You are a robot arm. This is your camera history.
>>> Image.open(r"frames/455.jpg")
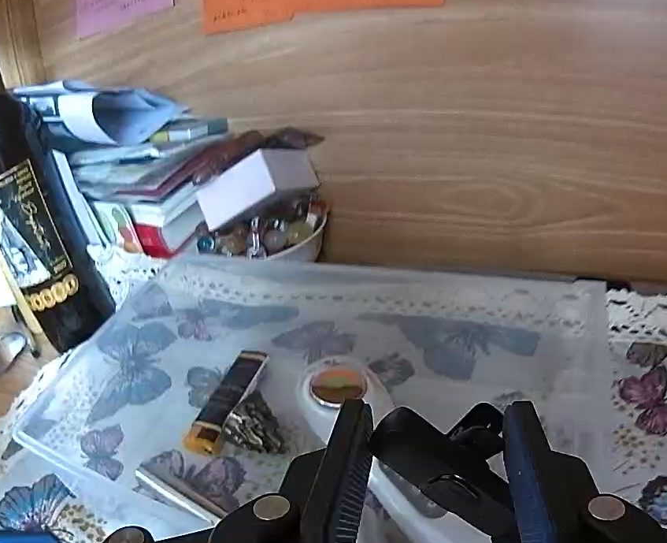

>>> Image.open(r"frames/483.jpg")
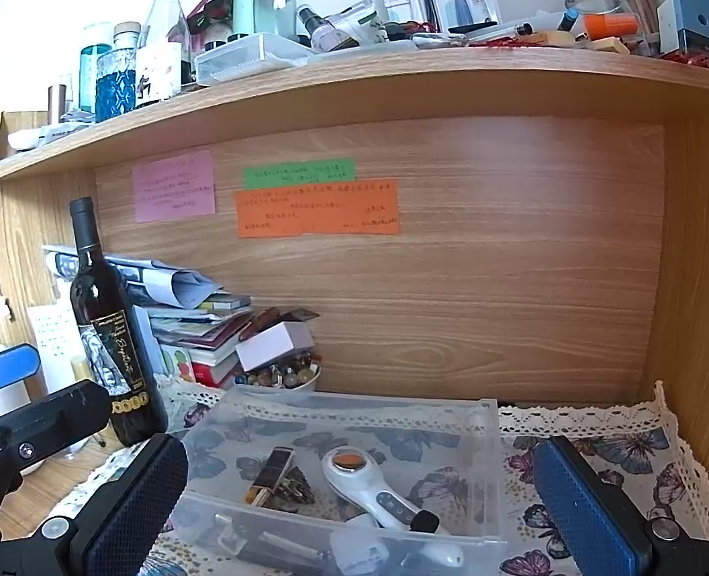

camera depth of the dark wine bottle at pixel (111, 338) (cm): 38
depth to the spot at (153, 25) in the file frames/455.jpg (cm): 39
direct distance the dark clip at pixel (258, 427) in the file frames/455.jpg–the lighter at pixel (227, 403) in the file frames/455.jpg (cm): 4
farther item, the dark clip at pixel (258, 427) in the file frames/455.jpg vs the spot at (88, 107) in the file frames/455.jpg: spot at (88, 107) in the file frames/455.jpg
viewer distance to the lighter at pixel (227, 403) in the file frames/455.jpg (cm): 27
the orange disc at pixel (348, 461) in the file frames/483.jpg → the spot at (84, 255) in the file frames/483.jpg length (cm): 34
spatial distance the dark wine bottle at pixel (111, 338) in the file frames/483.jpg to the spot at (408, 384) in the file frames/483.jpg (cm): 36
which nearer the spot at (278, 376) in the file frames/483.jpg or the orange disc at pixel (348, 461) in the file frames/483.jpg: orange disc at pixel (348, 461) in the file frames/483.jpg
